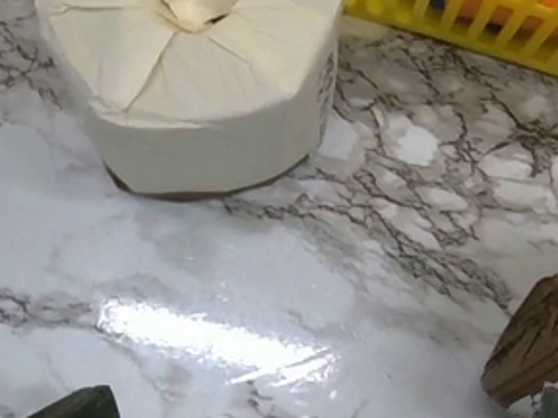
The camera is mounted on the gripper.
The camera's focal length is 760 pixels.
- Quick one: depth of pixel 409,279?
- 371 mm
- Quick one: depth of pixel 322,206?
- 381 mm
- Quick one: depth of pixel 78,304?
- 367 mm
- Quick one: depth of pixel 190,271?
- 372 mm
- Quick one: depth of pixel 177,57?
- 281 mm
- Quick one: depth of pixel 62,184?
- 384 mm
